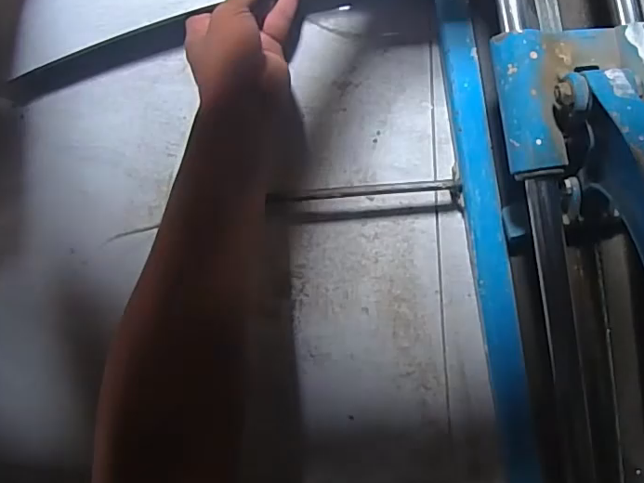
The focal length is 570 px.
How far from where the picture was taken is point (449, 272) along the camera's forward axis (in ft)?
1.402

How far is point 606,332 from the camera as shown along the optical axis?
0.382 m

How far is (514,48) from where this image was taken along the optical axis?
318mm

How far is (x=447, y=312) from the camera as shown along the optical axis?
430mm

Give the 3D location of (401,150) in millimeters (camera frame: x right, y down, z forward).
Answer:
(60, -69, 433)

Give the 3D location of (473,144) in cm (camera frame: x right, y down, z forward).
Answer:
(10.6, -7.0, 39.5)

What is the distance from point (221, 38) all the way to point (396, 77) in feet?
0.468

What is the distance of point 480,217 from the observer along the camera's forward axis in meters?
0.400

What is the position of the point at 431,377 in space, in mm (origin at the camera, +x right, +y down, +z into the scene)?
(83, 106, 433)

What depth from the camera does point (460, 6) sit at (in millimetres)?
396

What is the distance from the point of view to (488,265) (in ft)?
1.307

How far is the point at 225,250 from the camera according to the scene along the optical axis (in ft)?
1.125

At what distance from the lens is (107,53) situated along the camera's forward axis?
1.563ft
